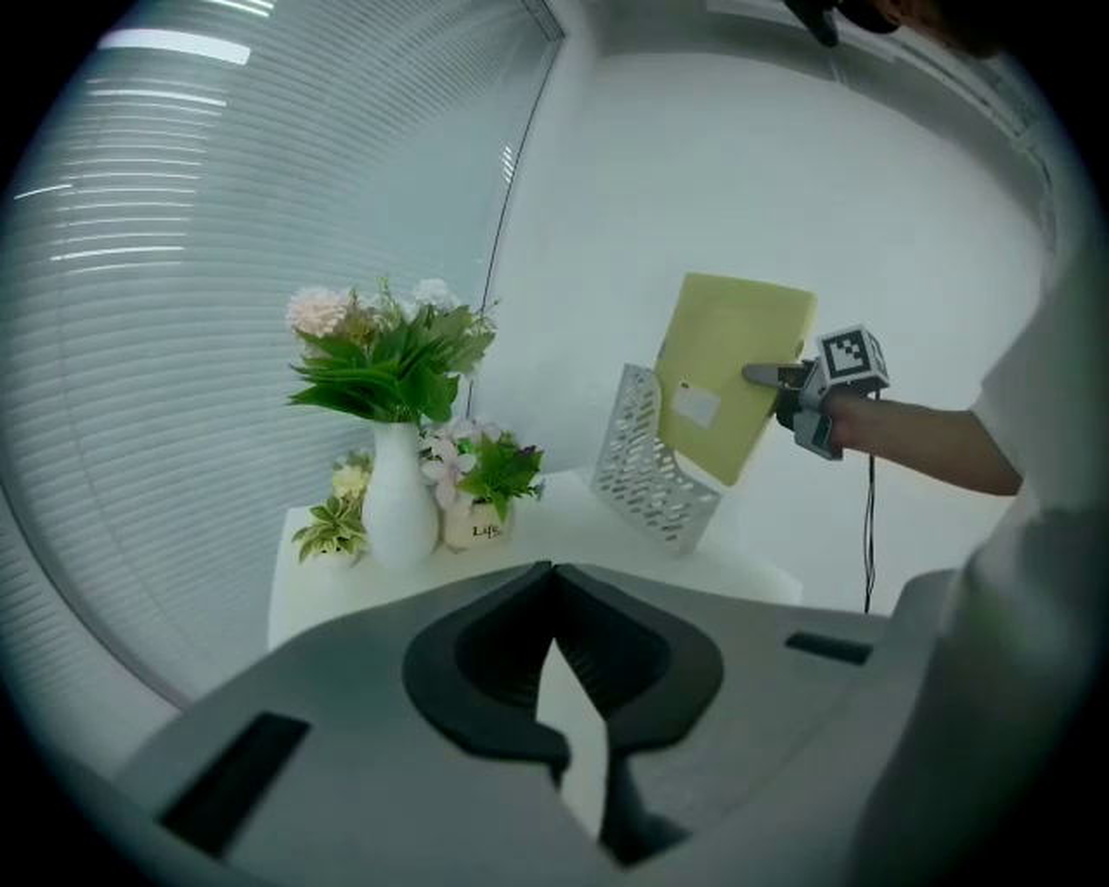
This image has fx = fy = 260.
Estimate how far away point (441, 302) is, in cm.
24.8
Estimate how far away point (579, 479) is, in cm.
65.3
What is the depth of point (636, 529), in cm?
50.4
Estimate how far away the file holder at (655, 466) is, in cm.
53.1
